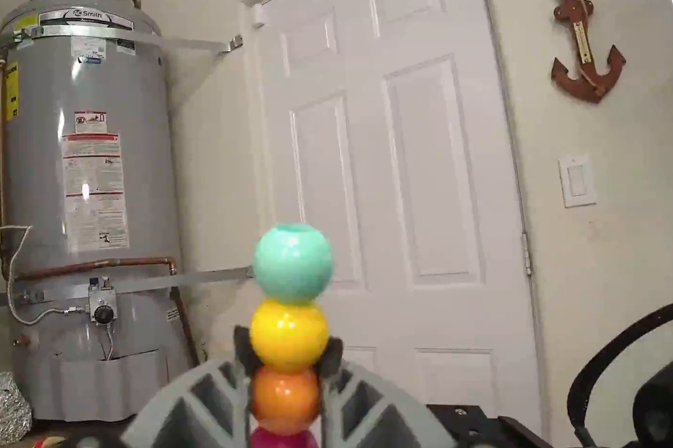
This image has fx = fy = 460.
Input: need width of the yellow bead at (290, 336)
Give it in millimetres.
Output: roughly 16 mm
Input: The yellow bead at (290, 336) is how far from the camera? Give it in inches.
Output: roughly 3.6 in
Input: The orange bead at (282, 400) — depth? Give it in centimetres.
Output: roughly 9.8 cm
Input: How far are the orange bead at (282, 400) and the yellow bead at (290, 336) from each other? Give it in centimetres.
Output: roughly 1.6 cm
